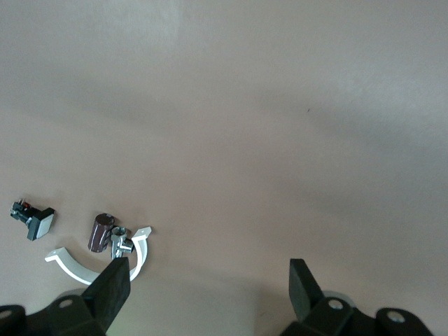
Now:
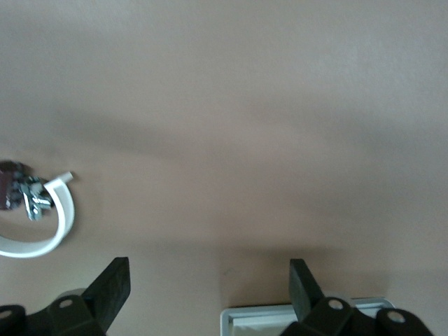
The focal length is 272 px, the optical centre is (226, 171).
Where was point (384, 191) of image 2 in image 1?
[404, 266]
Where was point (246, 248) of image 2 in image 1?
[282, 297]
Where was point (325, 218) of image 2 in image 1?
[352, 282]
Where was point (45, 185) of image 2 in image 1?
[131, 237]
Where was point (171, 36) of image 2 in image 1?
[248, 140]
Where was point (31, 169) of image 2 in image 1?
[119, 221]
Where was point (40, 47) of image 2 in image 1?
[146, 138]
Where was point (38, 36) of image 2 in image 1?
[147, 131]
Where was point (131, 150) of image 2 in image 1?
[202, 216]
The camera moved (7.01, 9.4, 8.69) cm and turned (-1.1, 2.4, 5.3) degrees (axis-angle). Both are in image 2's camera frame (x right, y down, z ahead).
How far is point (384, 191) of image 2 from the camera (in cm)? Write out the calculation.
Match in image 1: (404, 266)
Lens distortion: small
Without the rotation = (404, 266) rotated by (1.1, -2.4, -5.3) degrees = (395, 242)
Shift in y = 242 − 191 = 51 px
Pixels from centre = 242 − 171 = 71 px
Depth = (focal length × move down − pixels from centre × move ahead) / shift = (272 × 9.4 − 71 × 8.69) / 51 = (2556.8 − 616.99) / 51 = 1939.81 / 51 = 38.0 cm
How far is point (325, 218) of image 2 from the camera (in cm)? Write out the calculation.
Match in image 1: (352, 282)
Lens distortion: small
Without the rotation = (352, 282) rotated by (1.1, -2.4, -5.3) degrees = (347, 263)
Shift in y = 263 − 218 = 45 px
Pixels from centre = 263 − 171 = 92 px
Depth = (focal length × move down − pixels from centre × move ahead) / shift = (272 × 9.4 − 92 × 8.69) / 45 = (2556.8 − 799.48) / 45 = 1757.32 / 45 = 39.1 cm
